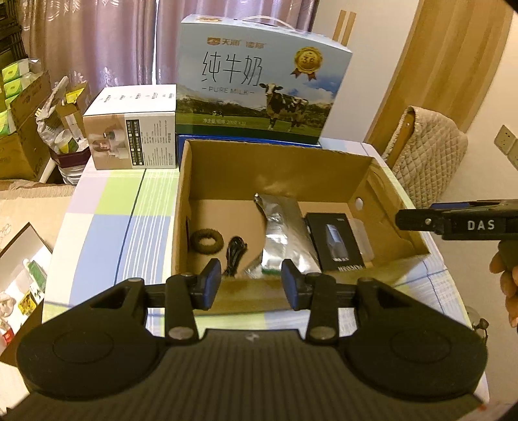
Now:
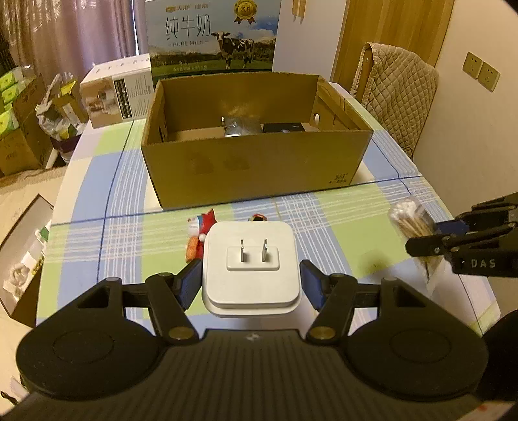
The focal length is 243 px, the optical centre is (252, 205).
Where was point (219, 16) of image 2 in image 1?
[273, 63]
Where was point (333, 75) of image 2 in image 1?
[370, 134]
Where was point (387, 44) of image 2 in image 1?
[429, 109]
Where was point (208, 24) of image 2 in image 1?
[258, 70]
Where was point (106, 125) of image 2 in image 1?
[111, 168]
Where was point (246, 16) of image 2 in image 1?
[307, 69]
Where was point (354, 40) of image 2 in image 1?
[399, 100]
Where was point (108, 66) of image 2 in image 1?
[121, 95]
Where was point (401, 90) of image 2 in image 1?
[432, 158]
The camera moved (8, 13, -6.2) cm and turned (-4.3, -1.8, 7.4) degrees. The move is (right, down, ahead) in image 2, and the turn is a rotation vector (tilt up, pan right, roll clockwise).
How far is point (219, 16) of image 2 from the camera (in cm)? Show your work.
In image 1: (273, 63)
Lens distortion: too large to triangulate
Estimated depth ≈ 37.1 cm
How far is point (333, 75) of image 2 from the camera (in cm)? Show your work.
In image 1: (370, 134)
Lens distortion: too large to triangulate
Estimated depth ≈ 71.7 cm
